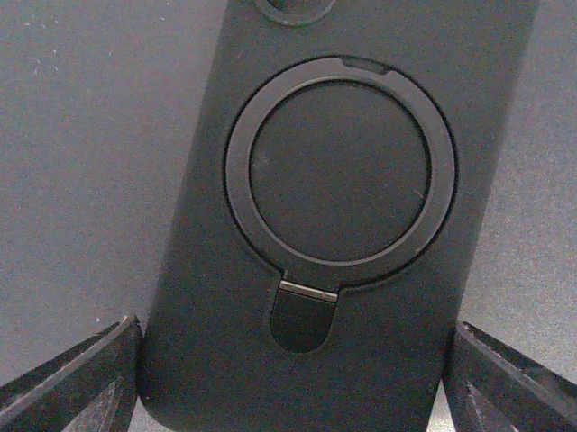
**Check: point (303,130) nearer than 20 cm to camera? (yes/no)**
yes

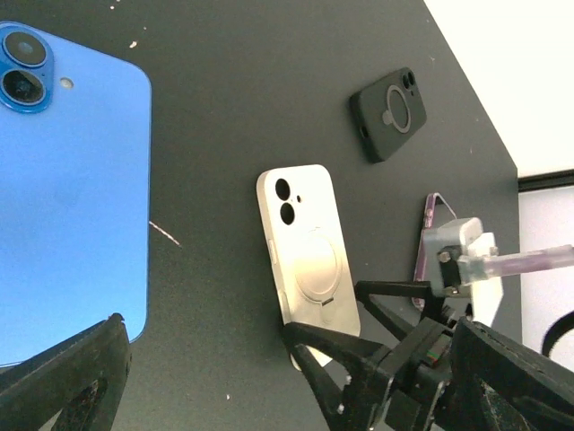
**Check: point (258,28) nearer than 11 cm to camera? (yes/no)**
no

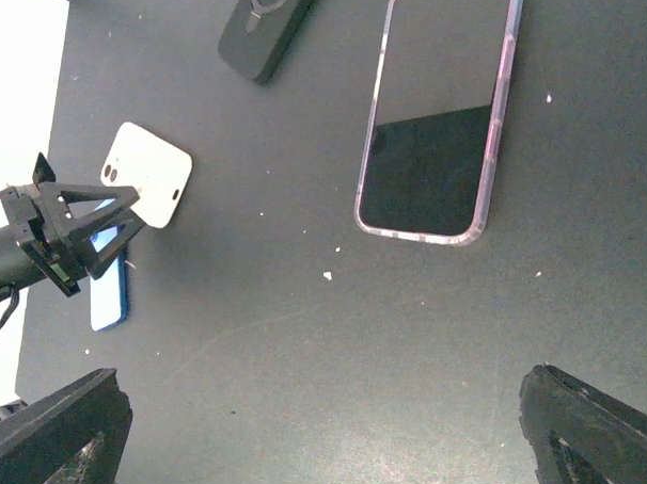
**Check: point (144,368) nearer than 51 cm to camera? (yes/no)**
yes

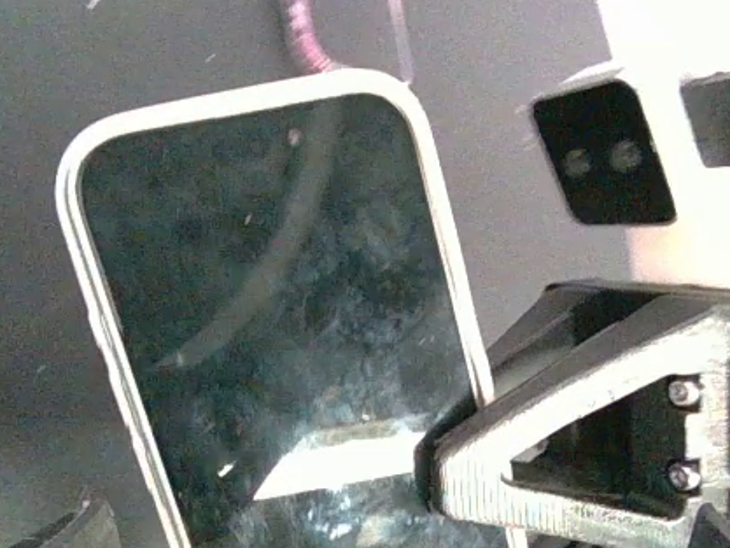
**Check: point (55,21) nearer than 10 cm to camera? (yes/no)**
no

